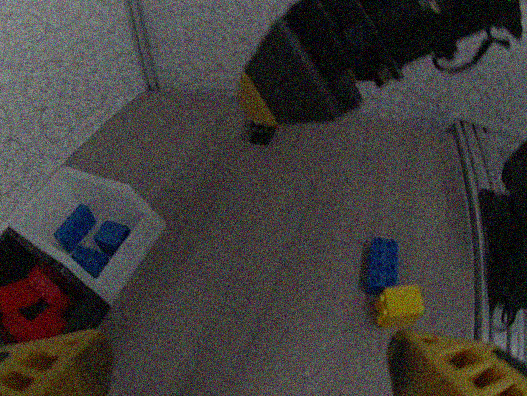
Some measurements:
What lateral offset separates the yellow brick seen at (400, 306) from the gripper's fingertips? Right 14.6 cm.
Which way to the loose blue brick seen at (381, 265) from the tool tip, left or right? Right.
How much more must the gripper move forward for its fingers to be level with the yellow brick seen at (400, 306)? 12.7 cm.
